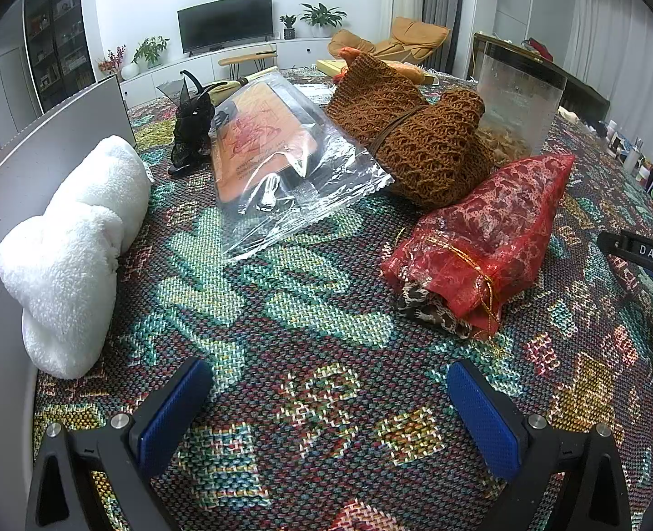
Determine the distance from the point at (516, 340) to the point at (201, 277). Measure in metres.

0.170 metres.

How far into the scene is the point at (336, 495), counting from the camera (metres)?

0.078 metres.

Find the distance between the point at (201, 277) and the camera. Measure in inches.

5.5 inches.

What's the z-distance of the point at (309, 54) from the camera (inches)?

80.5 inches.

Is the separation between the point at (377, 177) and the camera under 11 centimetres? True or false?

False.

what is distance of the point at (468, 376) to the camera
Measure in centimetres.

8.9 centimetres.

